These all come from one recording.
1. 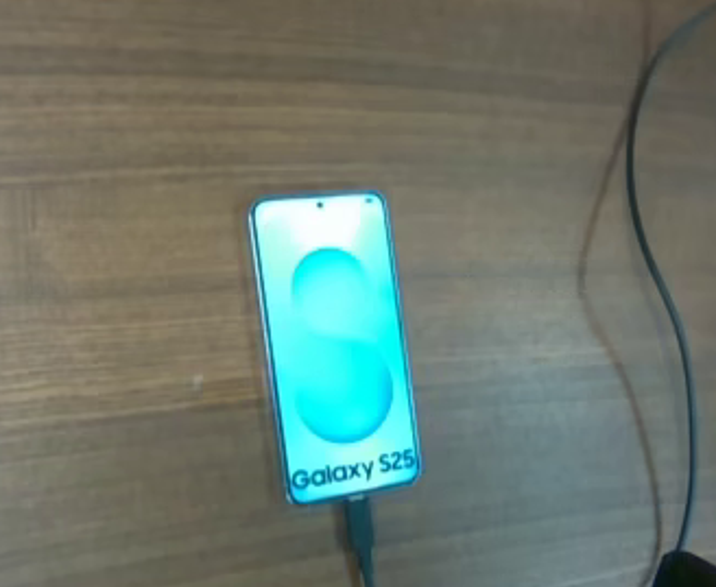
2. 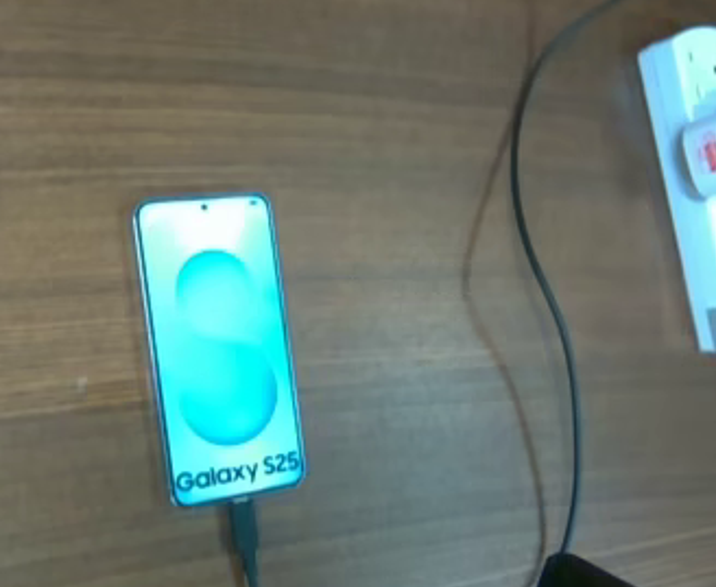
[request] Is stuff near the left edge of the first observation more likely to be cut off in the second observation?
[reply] yes
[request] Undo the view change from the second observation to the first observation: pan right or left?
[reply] right
